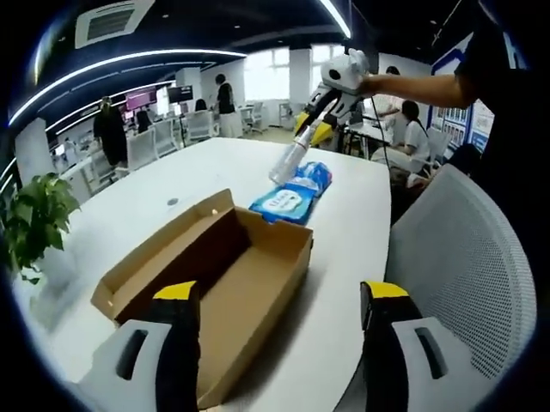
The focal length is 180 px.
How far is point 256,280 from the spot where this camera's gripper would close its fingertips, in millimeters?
190

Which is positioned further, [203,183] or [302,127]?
[203,183]

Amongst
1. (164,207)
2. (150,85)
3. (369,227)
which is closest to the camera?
(369,227)

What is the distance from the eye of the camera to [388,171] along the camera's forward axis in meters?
0.697

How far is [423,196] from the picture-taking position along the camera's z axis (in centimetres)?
31.8

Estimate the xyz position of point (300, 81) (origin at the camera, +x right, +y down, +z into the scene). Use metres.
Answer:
(0.533, -3.489, 4.281)

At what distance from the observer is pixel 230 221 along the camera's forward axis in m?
0.317

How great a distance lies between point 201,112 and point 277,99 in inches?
113.40

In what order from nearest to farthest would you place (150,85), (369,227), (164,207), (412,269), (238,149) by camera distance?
(412,269) → (369,227) → (164,207) → (238,149) → (150,85)

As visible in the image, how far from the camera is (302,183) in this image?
19.88 inches

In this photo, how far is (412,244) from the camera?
281mm

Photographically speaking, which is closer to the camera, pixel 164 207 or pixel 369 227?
pixel 369 227

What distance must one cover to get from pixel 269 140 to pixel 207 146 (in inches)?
122.20

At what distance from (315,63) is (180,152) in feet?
15.959

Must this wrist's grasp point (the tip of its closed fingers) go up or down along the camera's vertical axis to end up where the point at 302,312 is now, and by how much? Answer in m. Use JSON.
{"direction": "down", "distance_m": 0.116}

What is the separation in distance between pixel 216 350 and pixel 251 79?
624.4 centimetres

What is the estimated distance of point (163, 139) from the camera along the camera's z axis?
205.7cm

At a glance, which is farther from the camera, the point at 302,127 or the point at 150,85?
the point at 150,85

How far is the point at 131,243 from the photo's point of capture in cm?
34.3

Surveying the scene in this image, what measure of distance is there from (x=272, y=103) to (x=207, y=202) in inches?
209.54

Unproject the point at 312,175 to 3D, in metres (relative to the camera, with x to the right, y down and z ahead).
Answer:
(0.088, -0.081, 0.510)

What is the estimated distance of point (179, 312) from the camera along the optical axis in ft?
0.211

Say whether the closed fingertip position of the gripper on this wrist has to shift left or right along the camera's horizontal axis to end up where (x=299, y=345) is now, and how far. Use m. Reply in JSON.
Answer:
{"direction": "right", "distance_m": 0.028}

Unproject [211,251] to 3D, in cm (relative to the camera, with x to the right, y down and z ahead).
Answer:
(-11.8, 8.1, 28.5)

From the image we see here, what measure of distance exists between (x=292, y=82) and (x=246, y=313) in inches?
217.91

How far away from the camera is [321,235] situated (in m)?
0.386

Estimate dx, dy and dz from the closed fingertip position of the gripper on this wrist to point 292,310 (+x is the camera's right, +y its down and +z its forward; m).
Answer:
(0.020, 0.114, 0.121)
